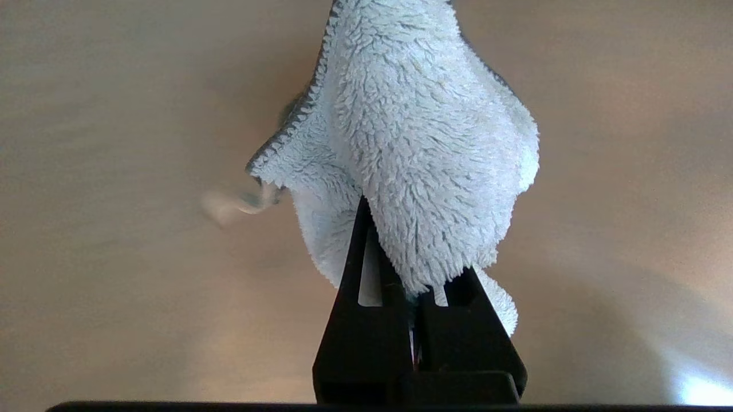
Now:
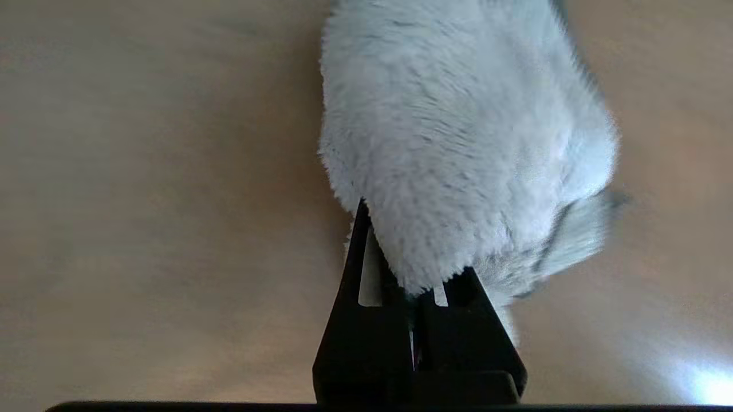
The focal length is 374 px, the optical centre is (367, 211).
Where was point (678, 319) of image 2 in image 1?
[626, 223]
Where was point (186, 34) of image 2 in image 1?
out of view
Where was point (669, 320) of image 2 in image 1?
[620, 222]
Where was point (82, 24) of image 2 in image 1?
out of view
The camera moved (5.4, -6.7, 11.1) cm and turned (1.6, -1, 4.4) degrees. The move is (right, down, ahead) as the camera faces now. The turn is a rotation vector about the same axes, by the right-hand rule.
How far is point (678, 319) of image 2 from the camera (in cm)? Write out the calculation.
In image 1: (626, 223)
Lens distortion: small
With the camera's turn undone = (626, 223) rotated by (-1.6, 1, -4.4) degrees = (636, 213)
Parallax in y = 213 − 319 = -106 px
Pixels from centre = 213 − 211 = 2 px
Depth = (focal length × move down − pixels from centre × move ahead) / parallax = (374 × (-6.7) − 2 × 11.1) / (-106) = (-2505.8 − 22.2) / (-106) = -2528 / (-106) = 23.8 cm
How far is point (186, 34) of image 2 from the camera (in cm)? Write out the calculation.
In image 1: out of view, so can't triangulate
Depth by eye ≈ 12.4 cm
